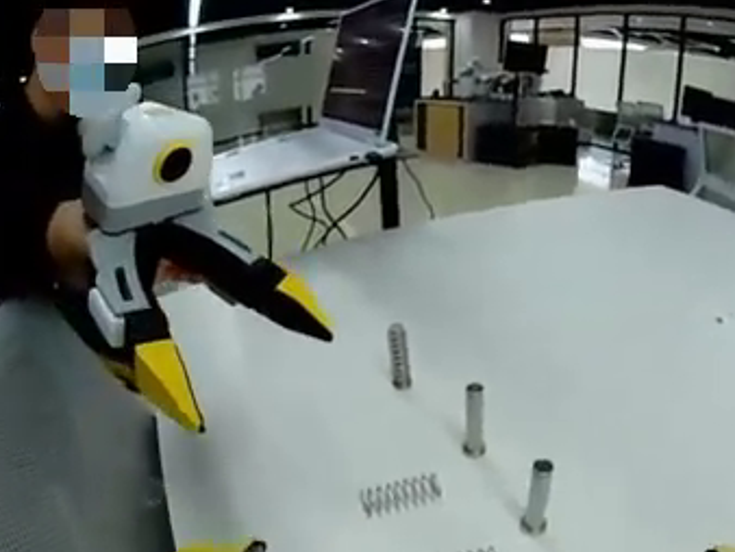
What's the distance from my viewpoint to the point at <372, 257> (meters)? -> I'd say 0.66m.
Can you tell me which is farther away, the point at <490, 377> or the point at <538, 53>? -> The point at <538, 53> sits farther back.
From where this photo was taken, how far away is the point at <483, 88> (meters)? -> 5.06m from the camera.
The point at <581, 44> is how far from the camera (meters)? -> It's about 5.11m away.
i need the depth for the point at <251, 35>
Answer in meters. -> 5.41m from the camera.
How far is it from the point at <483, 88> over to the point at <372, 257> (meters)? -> Around 5.10m, point to point.
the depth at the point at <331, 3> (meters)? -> 5.40m.
